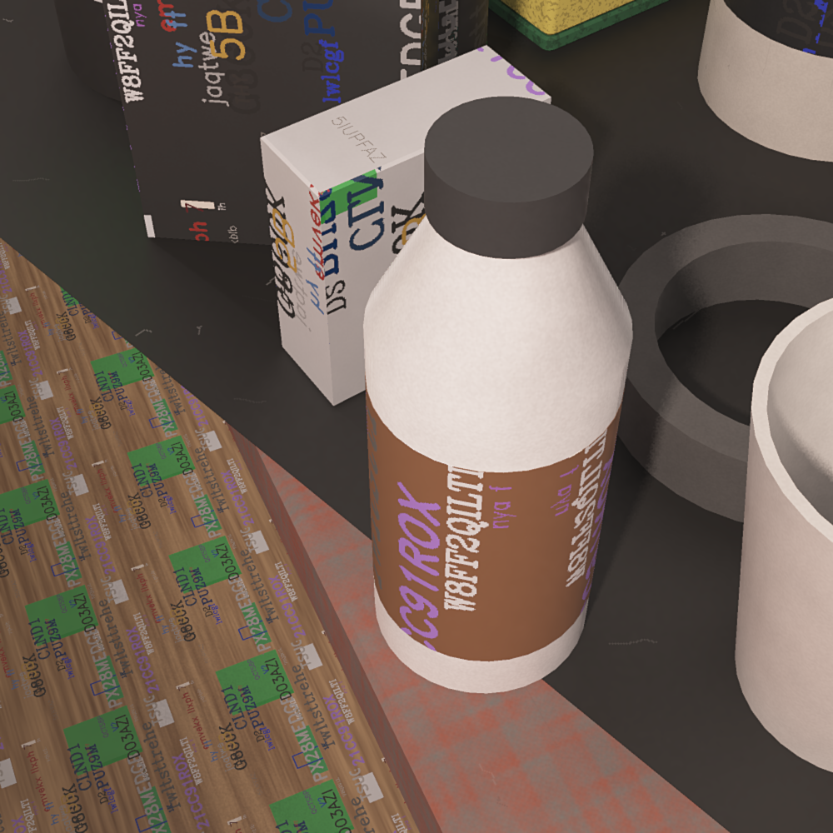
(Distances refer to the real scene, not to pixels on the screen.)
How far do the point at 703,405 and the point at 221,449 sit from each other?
3.985 ft

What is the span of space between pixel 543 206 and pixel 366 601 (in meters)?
0.148

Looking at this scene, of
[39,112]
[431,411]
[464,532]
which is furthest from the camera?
[39,112]

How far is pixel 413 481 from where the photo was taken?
283 millimetres

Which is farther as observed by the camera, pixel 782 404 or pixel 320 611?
pixel 320 611

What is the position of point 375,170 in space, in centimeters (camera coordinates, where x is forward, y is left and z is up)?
(34.5, 1.0, 6.1)

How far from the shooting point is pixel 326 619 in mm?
371

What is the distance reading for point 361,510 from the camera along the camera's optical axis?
0.374m

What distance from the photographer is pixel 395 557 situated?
311 mm

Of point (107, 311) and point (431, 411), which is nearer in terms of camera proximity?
point (431, 411)

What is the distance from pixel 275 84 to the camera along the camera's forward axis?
0.395 metres

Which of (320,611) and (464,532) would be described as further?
(320,611)

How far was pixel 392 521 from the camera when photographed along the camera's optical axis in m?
0.302

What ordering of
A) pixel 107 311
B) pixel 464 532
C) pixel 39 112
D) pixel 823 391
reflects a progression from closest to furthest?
pixel 464 532 → pixel 823 391 → pixel 107 311 → pixel 39 112

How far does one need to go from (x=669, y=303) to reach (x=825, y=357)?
0.108 m

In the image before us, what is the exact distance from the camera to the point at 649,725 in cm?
33.1

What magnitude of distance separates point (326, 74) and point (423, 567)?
15.8 centimetres

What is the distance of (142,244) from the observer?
0.443 meters

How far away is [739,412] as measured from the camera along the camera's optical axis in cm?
39.6

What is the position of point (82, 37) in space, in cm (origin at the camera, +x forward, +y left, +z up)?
(48.0, 11.6, 13.2)

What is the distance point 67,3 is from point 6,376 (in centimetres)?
120.1

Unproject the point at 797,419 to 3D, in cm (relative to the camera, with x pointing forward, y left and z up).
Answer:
(31.0, -8.5, -0.1)

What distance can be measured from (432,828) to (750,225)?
0.660 ft
